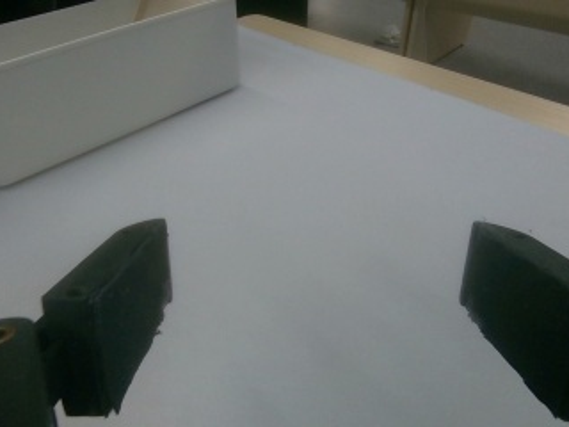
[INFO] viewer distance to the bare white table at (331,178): 0.304 m
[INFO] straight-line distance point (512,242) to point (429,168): 0.235 m
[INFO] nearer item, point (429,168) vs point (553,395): Point (553,395)
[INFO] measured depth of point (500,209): 0.266 m
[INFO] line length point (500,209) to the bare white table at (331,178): 0.120 m
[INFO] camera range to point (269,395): 0.190 m
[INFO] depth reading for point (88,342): 0.063 m
